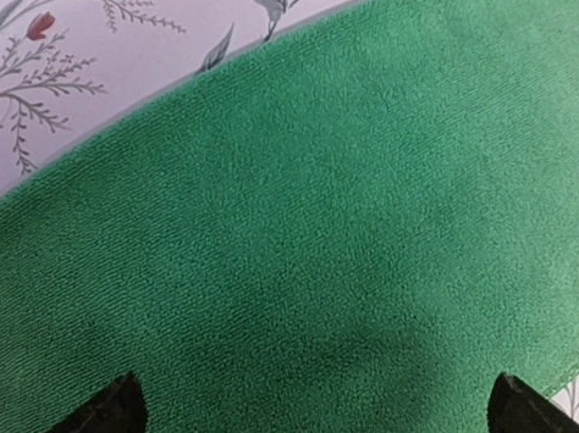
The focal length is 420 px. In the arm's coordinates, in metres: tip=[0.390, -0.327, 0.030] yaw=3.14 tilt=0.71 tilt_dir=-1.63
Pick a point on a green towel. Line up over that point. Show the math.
Green towel: pixel (424, 196)
Where the gripper would land: (314, 390)
Gap right in the image: about 0.034 m
Gap up in the image: about 0.058 m
Image right, in the arm's axes = (cos(yaw), sin(yaw)) = (cos(3.14), sin(3.14)) = (-1.000, 0.002)
Image up, in the arm's axes = (-sin(yaw), cos(yaw)) = (-0.002, -1.000)
Move = gap right * image right + gap up * image up = 0.034 * (-1.000, 0.002) + 0.058 * (-0.002, -1.000) = (-0.034, -0.058) m
Target = tip + move = (0.390, -0.327) + (-0.034, -0.058) = (0.356, -0.385) m
Distance to move = sqrt((-0.034)^2 + (-0.058)^2) = 0.067 m
Lined up already (within 0.02 m)? 0.067 >= 0.02, so no
